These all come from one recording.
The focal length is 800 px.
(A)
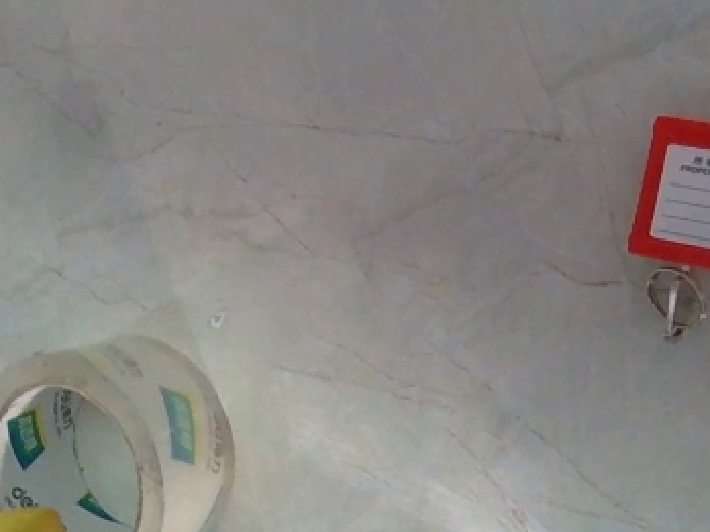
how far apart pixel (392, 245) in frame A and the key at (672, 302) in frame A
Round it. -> 4 in.
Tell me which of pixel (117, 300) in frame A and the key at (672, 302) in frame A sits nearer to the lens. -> The key at (672, 302) in frame A.
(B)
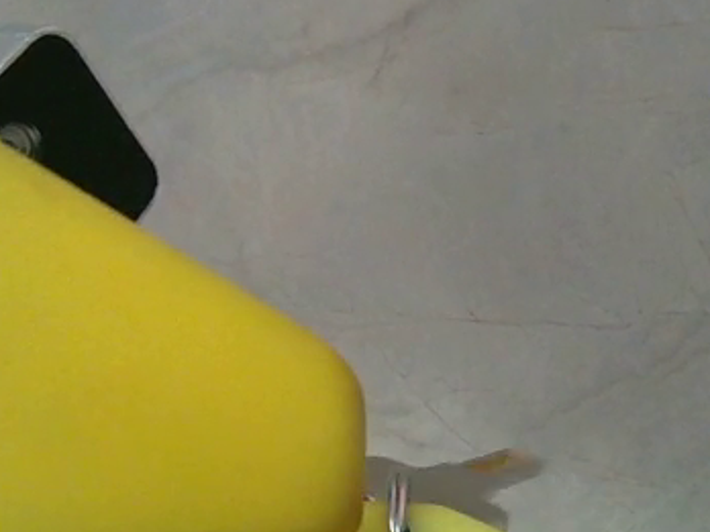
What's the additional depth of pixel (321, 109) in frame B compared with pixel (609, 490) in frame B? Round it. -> 5 in.
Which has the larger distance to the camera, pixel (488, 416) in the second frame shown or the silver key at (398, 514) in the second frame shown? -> Pixel (488, 416) in the second frame shown.
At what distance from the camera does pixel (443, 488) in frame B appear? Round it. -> 12 in.
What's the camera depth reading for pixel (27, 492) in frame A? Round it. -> 14 in.
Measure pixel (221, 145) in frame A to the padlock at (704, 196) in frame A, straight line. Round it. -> 8 in.
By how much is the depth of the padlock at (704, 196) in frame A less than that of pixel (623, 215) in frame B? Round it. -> 2 in.
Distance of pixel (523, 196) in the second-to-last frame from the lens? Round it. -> 11 in.
